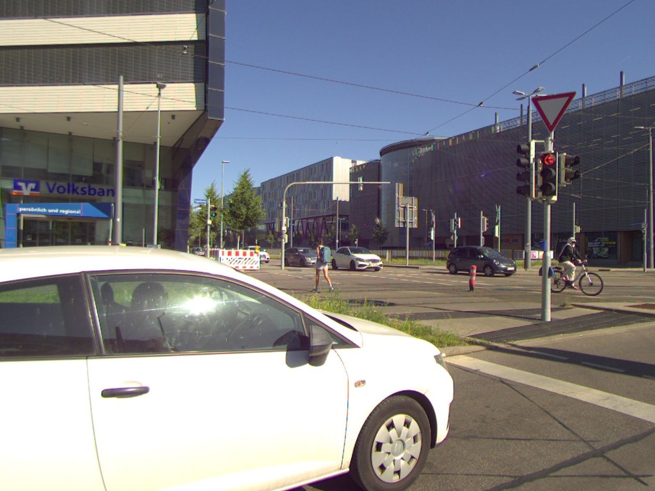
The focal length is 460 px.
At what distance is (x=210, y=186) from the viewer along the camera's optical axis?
147 feet

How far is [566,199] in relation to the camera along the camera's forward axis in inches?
2698

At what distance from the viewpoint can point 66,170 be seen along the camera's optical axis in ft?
100

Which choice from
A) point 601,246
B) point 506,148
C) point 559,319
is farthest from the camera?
point 506,148

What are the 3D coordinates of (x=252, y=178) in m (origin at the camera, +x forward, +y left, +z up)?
(36.67, 6.07, 5.18)

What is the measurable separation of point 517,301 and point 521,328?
4.01 metres

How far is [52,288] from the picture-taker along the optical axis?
202 centimetres

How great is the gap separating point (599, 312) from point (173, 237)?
27.8 meters

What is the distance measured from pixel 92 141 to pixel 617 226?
6383 centimetres

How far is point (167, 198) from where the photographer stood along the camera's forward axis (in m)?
34.1

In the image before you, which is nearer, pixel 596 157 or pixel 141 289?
pixel 141 289

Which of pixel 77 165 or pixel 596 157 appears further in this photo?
pixel 596 157

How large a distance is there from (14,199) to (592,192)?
68.0 meters

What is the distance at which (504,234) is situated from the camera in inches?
3110

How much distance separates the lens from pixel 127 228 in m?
36.5

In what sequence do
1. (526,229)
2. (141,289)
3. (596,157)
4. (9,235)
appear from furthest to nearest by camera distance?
1. (596,157)
2. (526,229)
3. (9,235)
4. (141,289)

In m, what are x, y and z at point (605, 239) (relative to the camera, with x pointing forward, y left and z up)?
(63.89, -38.74, 0.81)

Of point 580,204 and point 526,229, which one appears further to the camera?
point 580,204

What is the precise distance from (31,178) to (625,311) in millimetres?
32586

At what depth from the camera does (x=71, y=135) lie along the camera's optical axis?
3066cm

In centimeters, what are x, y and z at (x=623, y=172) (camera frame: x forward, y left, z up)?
(6138, -3965, 937)

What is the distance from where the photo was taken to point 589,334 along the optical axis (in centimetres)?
741

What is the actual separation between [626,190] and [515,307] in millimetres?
62433
